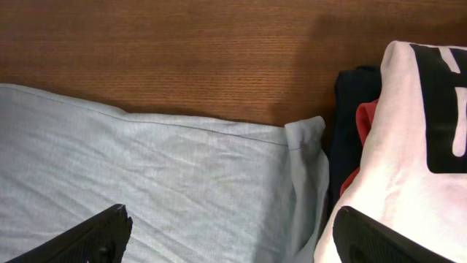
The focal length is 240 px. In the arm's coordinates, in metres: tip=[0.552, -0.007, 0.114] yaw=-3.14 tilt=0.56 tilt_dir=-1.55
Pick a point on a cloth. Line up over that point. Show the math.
Cloth: at (217, 181)
Where the gripper would land: (233, 187)
Gap right in the image ≈ -0.014 m
Gap up in the image ≈ 0.005 m
Image right, in the arm's axes = (cos(yaw), sin(yaw)) = (cos(-3.14), sin(-3.14)) = (-1.000, -0.002)
Image up, in the arm's axes = (-sin(yaw), cos(yaw)) = (0.002, -1.000)
Move = gap right * image right + gap up * image up = -0.014 * (-1.000, -0.002) + 0.005 * (0.002, -1.000) = (0.014, -0.005) m
New position = tip + move = (0.552, -0.007) + (0.014, -0.005) = (0.566, -0.012) m
Distance to move = sqrt(0.014^2 + (-0.005)^2) = 0.015 m
Lined up before the move (within 0.02 m)? 0.015 < 0.02, so yes
